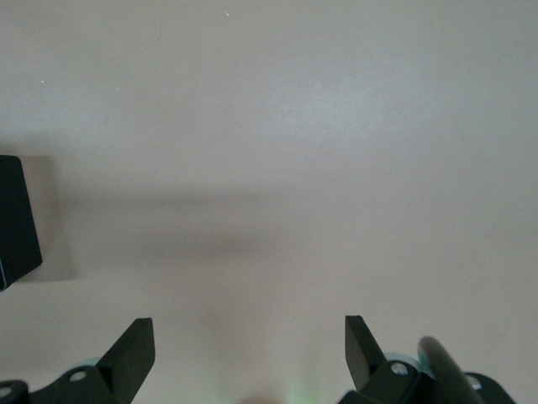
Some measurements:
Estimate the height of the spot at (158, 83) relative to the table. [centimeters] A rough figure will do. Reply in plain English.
Relative to the table, the height of the spot at (158, 83) is 0 centimeters.
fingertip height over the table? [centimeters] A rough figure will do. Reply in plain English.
The tool tip's height over the table is 46 centimeters.
